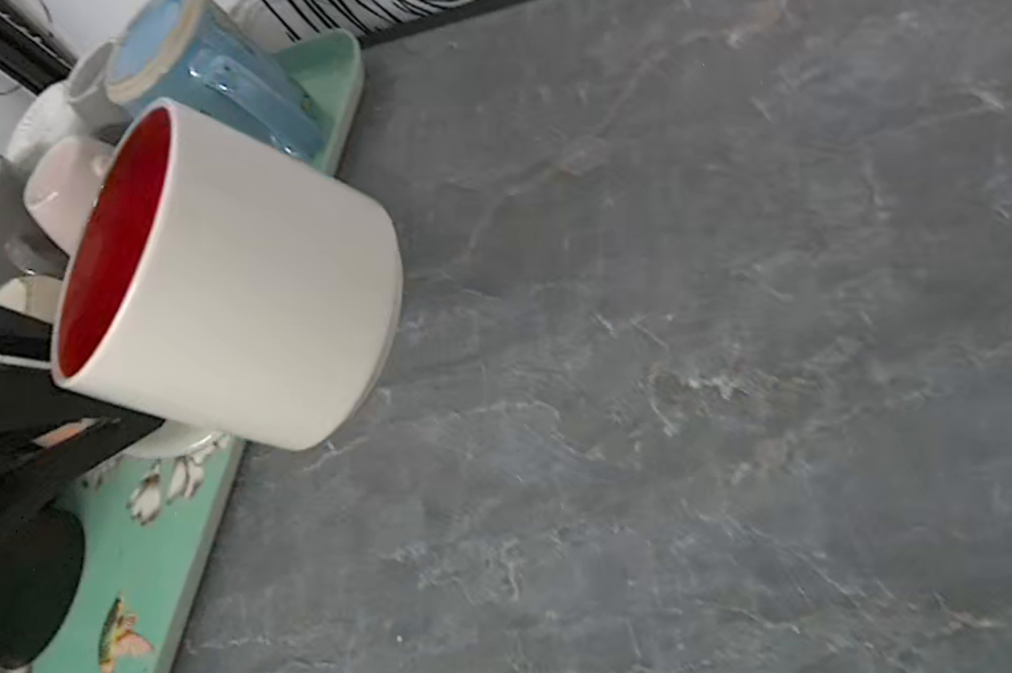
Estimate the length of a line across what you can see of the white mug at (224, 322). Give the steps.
Actual span ≈ 7.6 cm
Opposite edges: (191, 423), (281, 153)
Span in the image = √((281 − 191)² + (423 − 153)²) = 285 px
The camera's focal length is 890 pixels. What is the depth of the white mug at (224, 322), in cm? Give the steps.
Distance from the camera = focal length × actual span ÷ span in the image = 890 × 7.6 ÷ 285 = 23.7 cm
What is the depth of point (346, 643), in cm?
39.1
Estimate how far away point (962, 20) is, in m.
0.347
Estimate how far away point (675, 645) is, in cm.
30.6
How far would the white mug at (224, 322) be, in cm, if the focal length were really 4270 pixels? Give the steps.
Distance from the camera = focal length × actual span ÷ span in the image = 4270 × 7.6 ÷ 285 = 113.9 cm
